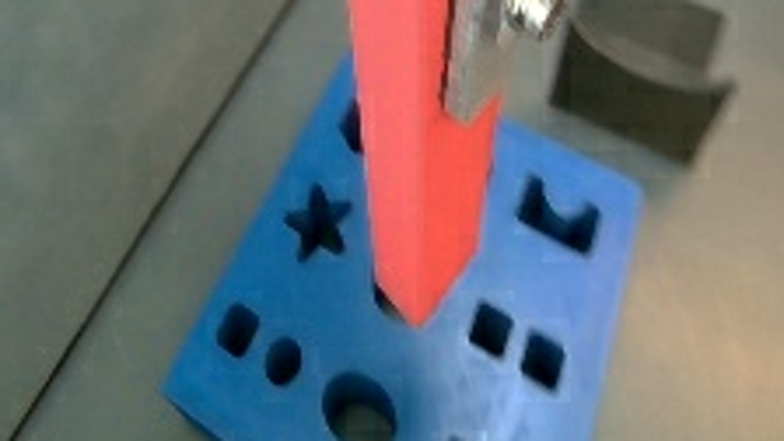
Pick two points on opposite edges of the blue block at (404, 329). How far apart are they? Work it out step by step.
Actual size: about 22.4 cm
Edges: (239, 250), (593, 419)
Size in the image = sqrt((593 - 239)^2 + (419 - 250)^2) = 392 px
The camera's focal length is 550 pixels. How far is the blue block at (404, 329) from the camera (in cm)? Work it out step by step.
Distance = focal length * actual size / size in the image = 550 * 22.4 / 392 = 31.4 cm
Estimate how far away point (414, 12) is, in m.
0.120
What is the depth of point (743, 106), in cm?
45.6
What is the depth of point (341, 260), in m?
0.348
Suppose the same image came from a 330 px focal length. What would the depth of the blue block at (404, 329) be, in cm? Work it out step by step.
Distance = focal length * actual size / size in the image = 330 * 22.4 / 392 = 18.9 cm
